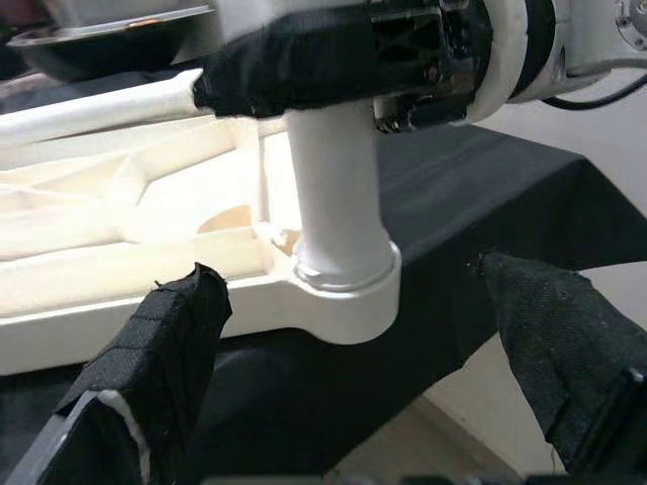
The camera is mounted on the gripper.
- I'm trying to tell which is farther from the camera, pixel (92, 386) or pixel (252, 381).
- pixel (252, 381)
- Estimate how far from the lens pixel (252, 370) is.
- 8.6 inches
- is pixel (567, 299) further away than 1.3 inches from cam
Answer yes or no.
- yes
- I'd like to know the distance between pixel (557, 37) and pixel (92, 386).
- 7.3 inches
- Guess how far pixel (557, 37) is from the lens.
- 6.1 inches
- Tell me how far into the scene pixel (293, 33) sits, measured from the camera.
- 3.8 inches
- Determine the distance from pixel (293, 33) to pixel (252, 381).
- 7.0 inches
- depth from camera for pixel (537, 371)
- 3.1 inches
